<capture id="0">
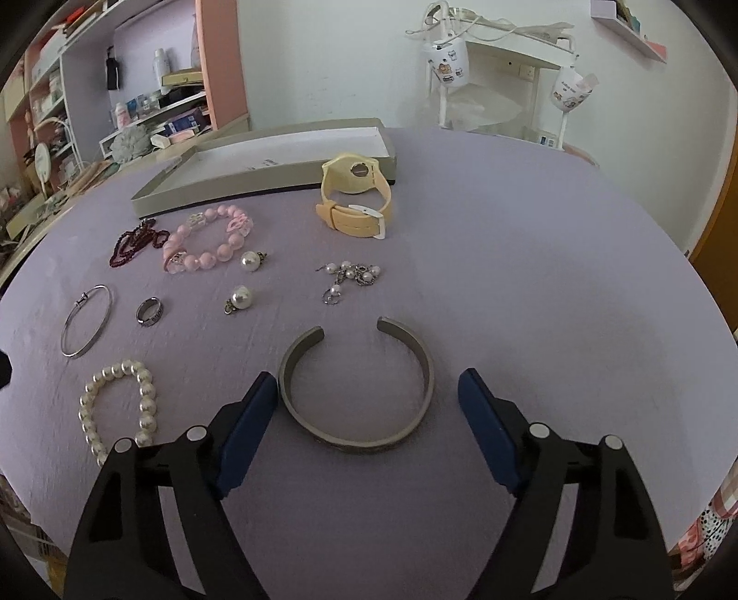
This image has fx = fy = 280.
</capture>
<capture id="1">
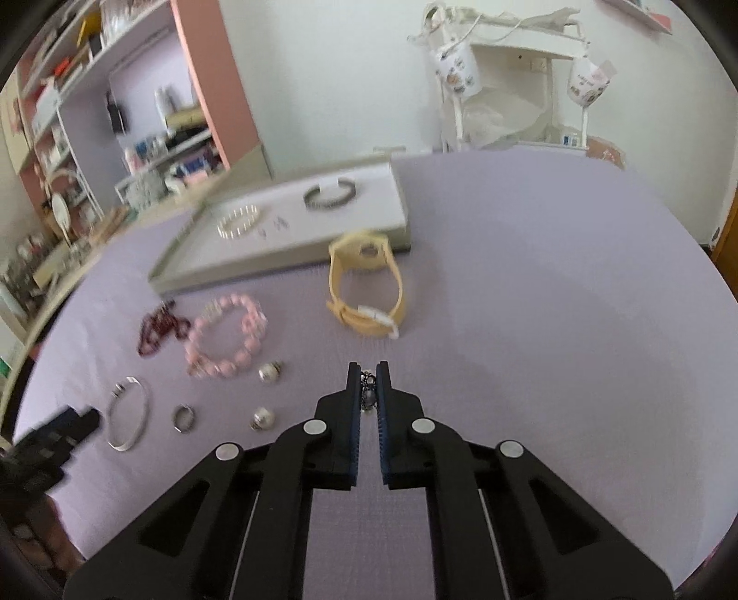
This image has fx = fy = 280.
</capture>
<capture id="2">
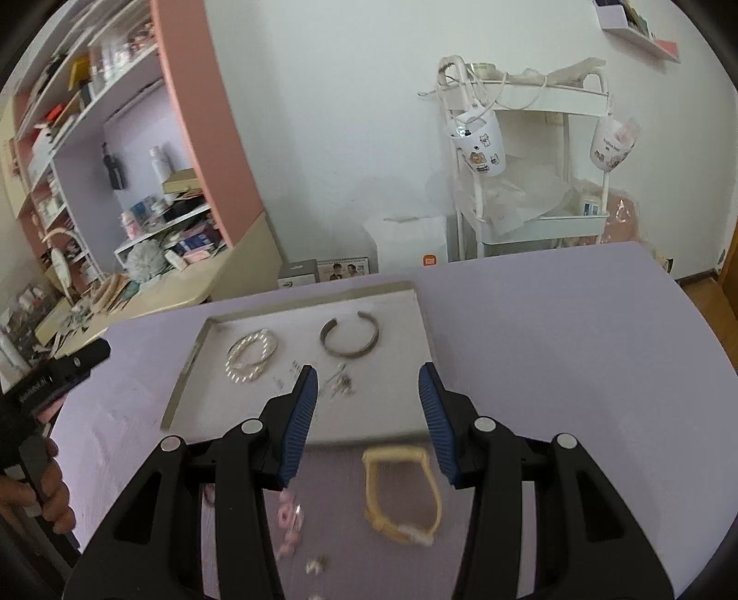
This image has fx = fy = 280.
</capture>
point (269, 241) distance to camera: 0.83 m
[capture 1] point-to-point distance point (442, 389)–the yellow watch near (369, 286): 0.10 m
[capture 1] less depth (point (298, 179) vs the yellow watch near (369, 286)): the yellow watch near (369, 286)
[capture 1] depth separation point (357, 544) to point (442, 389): 0.05 m
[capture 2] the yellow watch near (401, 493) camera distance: 0.18 m
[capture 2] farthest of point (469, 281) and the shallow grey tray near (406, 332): point (469, 281)
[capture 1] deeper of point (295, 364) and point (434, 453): point (295, 364)
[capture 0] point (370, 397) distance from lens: 0.12 m
